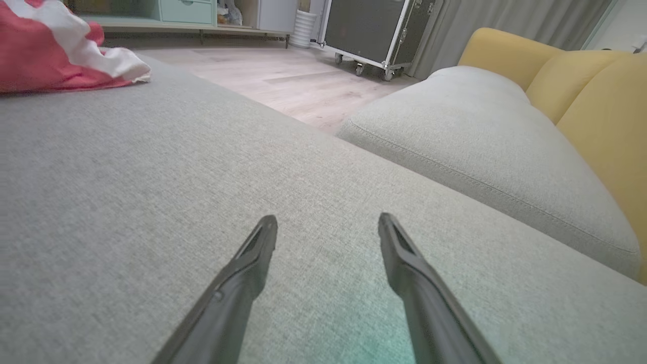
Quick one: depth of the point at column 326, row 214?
The point at column 326, row 214 sits 6.5 in from the camera.
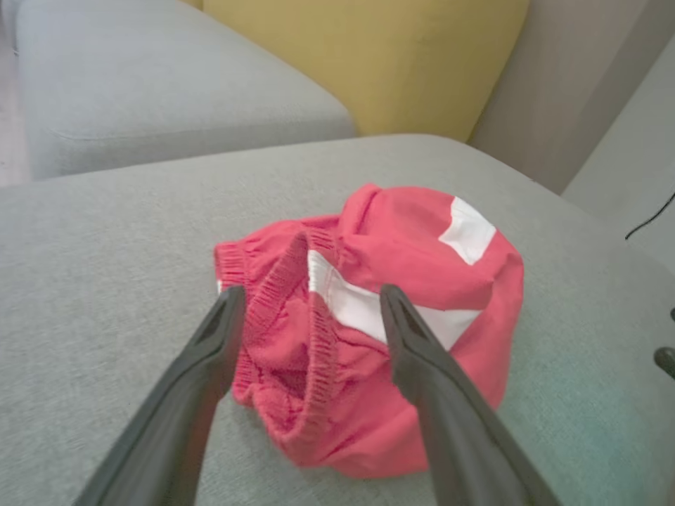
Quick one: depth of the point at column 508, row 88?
The point at column 508, row 88 sits 32.5 in from the camera.
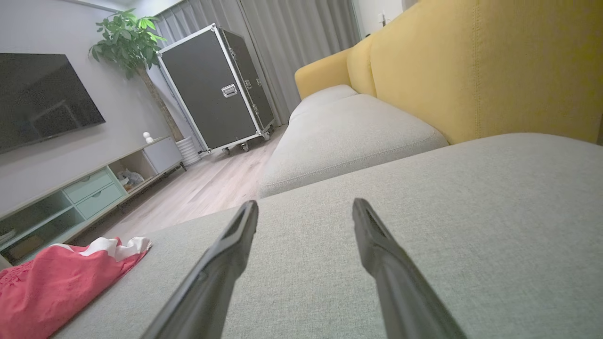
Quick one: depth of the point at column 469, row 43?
The point at column 469, row 43 sits 18.6 in from the camera.
